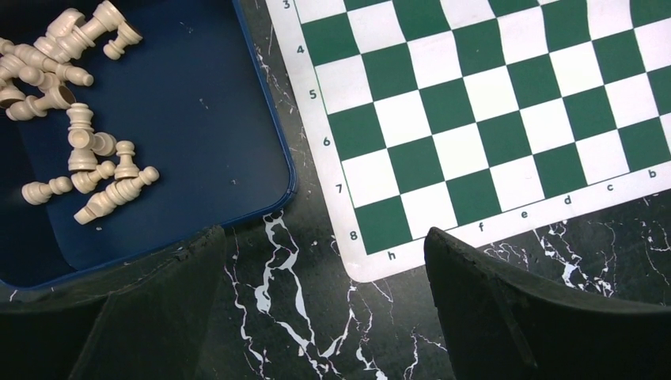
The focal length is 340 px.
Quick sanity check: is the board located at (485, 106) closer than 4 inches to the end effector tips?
No.
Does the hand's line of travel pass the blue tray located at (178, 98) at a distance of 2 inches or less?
No.
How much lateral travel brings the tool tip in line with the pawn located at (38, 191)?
Left by 7.9 inches.
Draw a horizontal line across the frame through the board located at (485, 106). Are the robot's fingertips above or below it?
Below.
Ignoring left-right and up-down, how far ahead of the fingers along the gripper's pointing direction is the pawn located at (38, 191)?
2.7 inches.
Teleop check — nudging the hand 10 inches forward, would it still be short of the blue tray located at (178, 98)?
No.
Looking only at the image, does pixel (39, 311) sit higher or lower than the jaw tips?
Lower.
